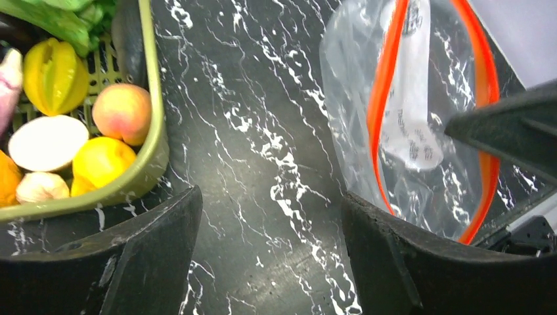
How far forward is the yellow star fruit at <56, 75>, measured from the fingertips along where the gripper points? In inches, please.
8.1 in.
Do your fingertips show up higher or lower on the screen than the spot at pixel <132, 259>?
Higher.
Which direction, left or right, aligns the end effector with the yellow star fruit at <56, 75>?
Left.
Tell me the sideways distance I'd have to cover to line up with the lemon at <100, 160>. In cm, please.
18.0 cm to the left.
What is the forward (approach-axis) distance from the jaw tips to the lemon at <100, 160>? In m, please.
0.107 m.
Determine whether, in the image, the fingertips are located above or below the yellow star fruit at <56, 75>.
Below.
